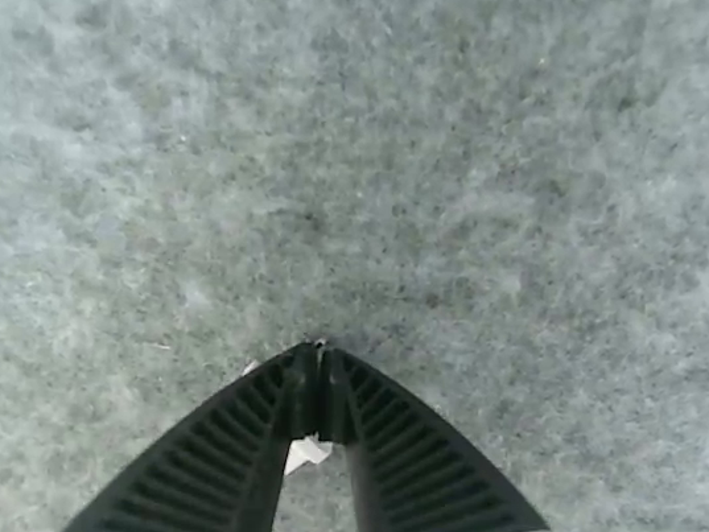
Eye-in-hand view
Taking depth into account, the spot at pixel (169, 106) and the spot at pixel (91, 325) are 5 cm apart.
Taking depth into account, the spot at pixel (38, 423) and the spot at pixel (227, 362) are 5 cm apart.
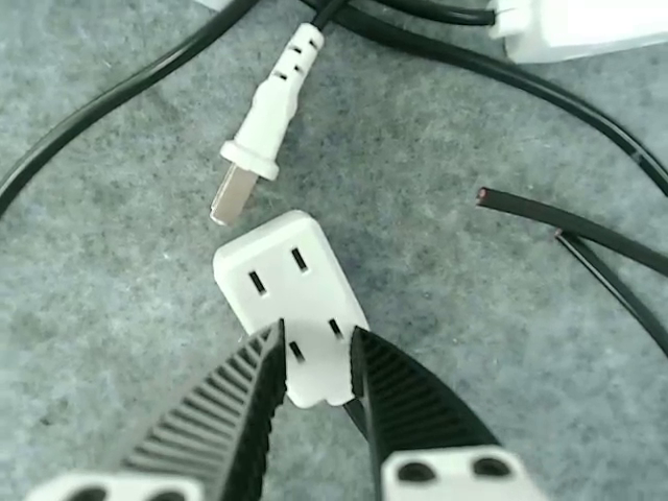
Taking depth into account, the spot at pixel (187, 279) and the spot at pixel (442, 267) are 6 cm apart.
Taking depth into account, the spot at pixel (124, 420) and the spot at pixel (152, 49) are 9 cm apart.
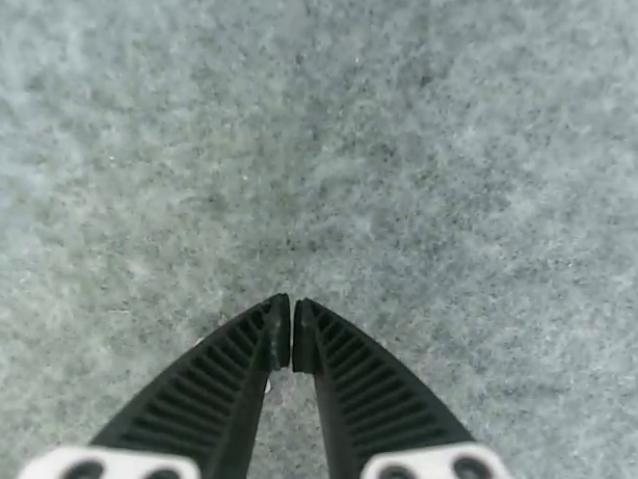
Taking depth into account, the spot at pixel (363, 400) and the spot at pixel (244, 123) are 8 cm apart.
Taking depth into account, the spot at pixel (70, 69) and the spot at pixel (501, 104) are 12 cm apart.
